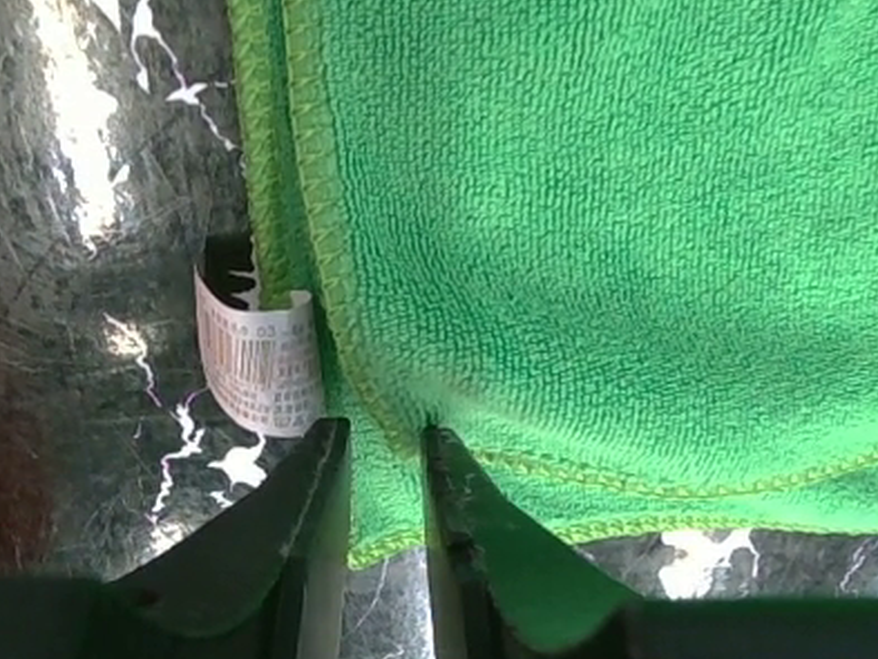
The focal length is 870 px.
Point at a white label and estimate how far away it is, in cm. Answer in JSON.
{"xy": [262, 354], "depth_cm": 13.8}
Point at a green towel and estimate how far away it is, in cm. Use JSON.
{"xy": [678, 117], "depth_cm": 13.0}
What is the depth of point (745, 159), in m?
0.134
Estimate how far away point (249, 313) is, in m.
0.135
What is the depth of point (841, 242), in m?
0.142
